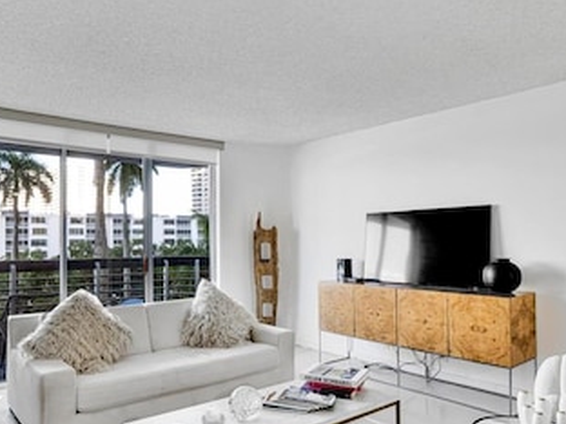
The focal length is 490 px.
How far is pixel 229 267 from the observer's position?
532 cm

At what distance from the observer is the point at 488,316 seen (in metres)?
3.61

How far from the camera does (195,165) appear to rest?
5281 millimetres

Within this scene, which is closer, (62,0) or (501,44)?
(62,0)

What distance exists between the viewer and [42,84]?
3292mm

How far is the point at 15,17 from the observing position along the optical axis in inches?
92.2

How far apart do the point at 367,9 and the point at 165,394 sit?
250cm

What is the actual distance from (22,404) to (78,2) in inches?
91.1

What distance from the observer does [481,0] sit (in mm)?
2444

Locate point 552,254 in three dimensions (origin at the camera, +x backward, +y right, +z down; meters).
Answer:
(-3.81, 1.94, 0.32)

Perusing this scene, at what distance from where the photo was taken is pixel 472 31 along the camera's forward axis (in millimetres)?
2797

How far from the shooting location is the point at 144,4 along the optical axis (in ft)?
7.52

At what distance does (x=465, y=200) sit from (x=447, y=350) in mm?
1274

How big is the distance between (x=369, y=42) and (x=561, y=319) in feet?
8.06

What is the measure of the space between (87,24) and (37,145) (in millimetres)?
2040

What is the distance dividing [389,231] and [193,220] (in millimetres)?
2023

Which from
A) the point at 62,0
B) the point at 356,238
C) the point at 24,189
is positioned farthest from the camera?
the point at 356,238

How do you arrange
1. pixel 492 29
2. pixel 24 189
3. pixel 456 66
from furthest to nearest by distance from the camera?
pixel 24 189, pixel 456 66, pixel 492 29

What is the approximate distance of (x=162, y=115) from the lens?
420 cm

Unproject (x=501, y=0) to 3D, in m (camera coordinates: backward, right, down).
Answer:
(-2.45, 0.99, -0.97)

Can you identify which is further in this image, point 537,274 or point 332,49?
point 537,274

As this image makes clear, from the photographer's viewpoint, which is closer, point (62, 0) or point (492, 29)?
point (62, 0)

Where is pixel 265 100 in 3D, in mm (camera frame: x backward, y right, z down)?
(-3902, -159, -867)
